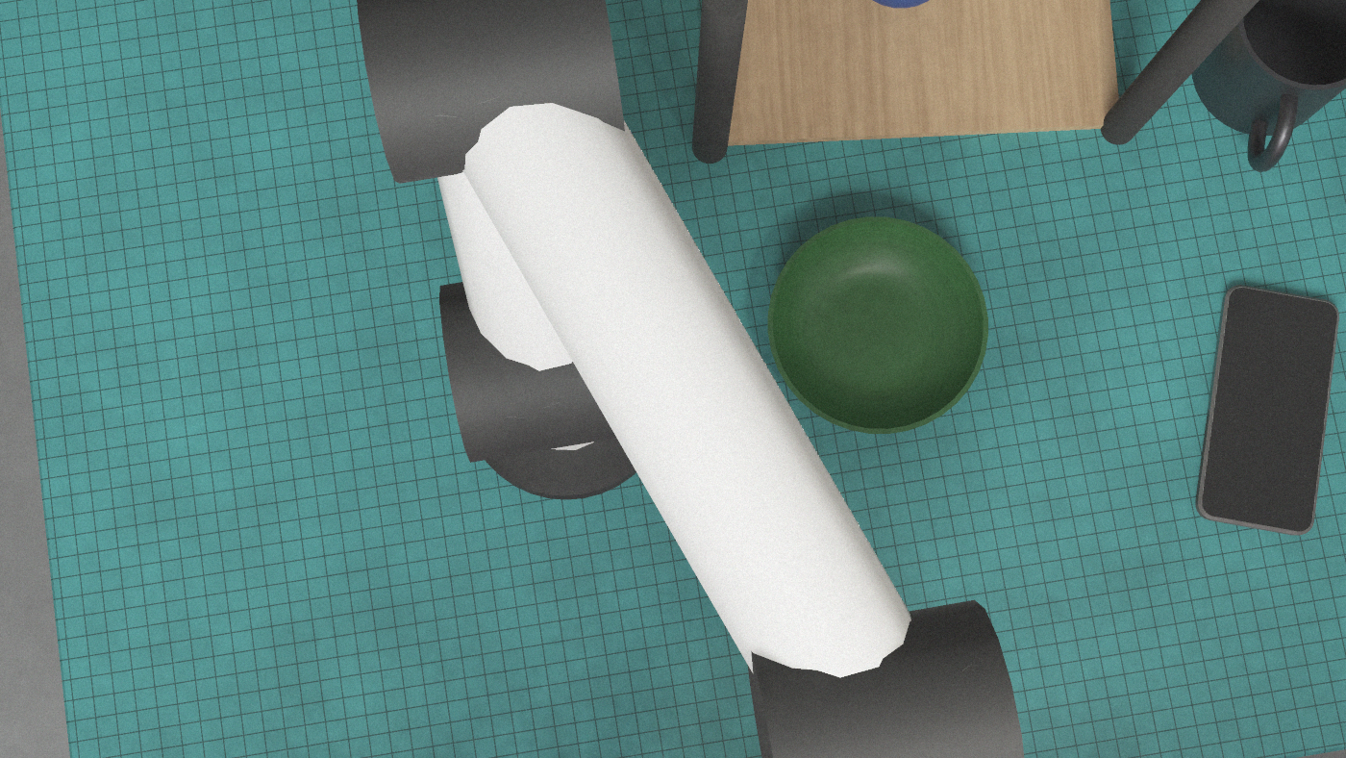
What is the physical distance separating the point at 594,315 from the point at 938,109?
16.37 inches

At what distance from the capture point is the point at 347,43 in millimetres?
1087

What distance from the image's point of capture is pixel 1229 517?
1039mm

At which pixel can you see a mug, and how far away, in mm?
[1290, 52], 1087 mm

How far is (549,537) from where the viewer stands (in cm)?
104.1

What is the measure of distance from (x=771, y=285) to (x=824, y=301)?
3.3 cm

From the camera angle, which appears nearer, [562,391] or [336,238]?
[562,391]

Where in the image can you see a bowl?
(878, 325)

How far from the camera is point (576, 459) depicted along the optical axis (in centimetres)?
101.3

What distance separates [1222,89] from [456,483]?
0.51 m

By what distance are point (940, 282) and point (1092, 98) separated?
0.493 feet

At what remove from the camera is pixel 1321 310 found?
1.06 m

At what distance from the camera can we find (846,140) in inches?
42.53

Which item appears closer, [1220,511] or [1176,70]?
[1176,70]

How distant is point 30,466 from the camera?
172.5 centimetres

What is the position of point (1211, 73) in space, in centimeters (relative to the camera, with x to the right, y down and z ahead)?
(32.1, -18.2, 105.6)

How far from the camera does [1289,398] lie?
1050 millimetres

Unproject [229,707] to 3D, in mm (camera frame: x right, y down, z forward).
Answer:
(-256, 190, 1024)

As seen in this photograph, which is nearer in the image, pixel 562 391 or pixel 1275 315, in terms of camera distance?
pixel 562 391
